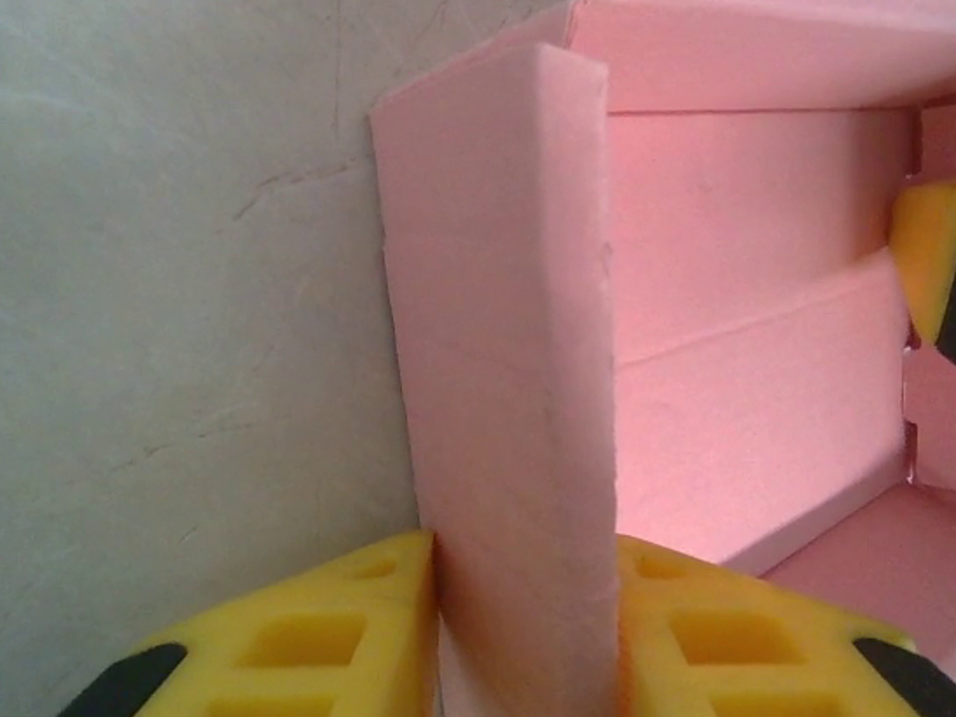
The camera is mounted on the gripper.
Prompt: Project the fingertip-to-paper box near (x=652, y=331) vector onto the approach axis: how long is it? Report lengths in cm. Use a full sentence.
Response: The gripper's remaining advance to be level with the paper box is 4cm.

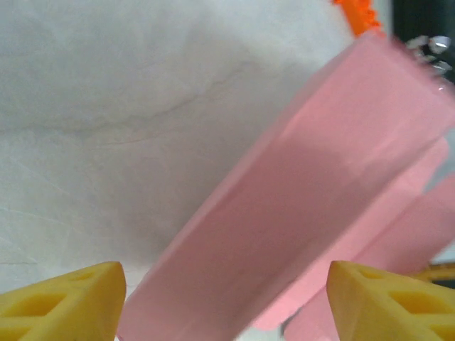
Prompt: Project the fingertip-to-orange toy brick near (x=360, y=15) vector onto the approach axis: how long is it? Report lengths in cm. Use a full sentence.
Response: The gripper's remaining advance to be level with the orange toy brick near (x=360, y=15) is 34cm.

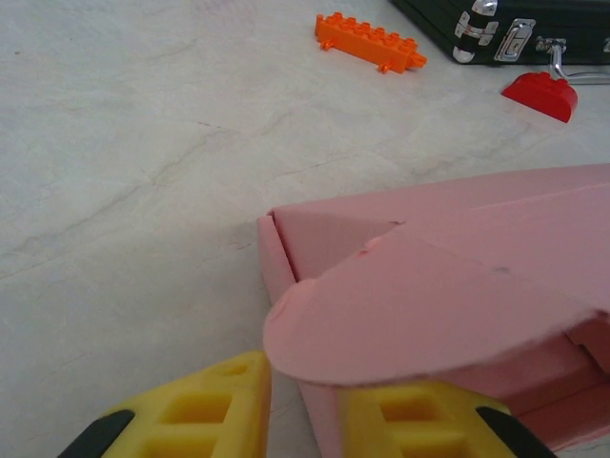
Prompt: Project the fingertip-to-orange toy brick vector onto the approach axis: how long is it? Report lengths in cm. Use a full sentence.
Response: The gripper's remaining advance to be level with the orange toy brick is 33cm.

